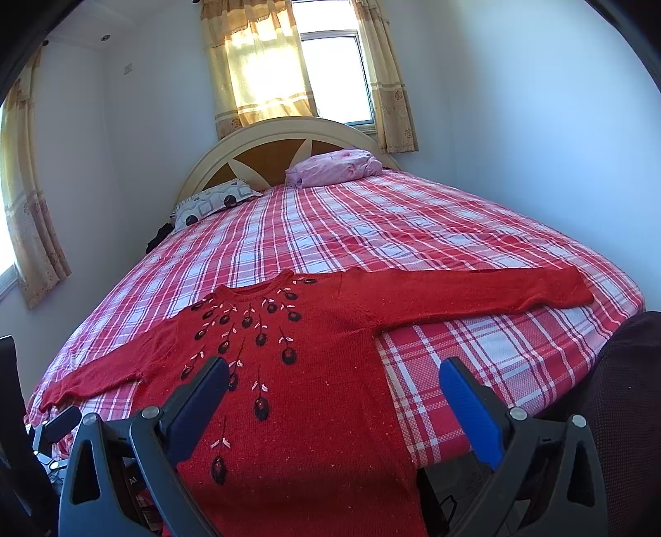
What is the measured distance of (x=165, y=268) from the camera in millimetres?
741

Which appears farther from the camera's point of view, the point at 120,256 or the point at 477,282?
the point at 120,256

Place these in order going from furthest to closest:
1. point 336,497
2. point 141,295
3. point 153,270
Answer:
point 153,270 → point 141,295 → point 336,497

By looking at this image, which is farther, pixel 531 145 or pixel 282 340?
pixel 531 145

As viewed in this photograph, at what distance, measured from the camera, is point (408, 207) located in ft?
2.553

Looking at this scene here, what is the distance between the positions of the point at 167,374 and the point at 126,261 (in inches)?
78.16

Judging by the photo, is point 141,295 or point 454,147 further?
point 454,147

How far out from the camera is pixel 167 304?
1.674 ft

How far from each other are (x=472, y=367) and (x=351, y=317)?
0.544ft

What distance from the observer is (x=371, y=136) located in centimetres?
175.1

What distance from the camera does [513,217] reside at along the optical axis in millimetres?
598

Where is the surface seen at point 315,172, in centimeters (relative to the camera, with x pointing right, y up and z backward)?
(-10.5, 65.9, -138.8)

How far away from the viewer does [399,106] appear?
5.191 feet

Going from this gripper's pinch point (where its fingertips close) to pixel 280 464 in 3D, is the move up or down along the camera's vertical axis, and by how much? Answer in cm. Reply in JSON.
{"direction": "down", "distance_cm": 12.4}

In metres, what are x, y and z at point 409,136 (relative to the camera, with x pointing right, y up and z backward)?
(0.601, 1.172, -1.706)

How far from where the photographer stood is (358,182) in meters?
1.330

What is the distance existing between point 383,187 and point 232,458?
1.168 m

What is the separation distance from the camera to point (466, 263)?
0.417m

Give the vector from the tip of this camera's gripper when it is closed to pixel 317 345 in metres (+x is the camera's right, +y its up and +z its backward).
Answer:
(-0.021, -0.040, -0.178)

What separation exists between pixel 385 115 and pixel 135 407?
2.113 m

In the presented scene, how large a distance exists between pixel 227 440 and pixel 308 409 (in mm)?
95

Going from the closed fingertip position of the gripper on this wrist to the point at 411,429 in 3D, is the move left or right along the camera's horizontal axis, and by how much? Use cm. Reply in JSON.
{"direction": "right", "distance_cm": 6.8}

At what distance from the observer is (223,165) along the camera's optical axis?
1649 millimetres

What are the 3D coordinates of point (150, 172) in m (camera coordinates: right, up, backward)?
(-1.515, 0.924, -1.549)

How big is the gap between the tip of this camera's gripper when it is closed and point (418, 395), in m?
0.141

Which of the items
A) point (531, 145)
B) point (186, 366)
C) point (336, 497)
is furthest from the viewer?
point (531, 145)

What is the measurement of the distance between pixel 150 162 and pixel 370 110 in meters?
1.875
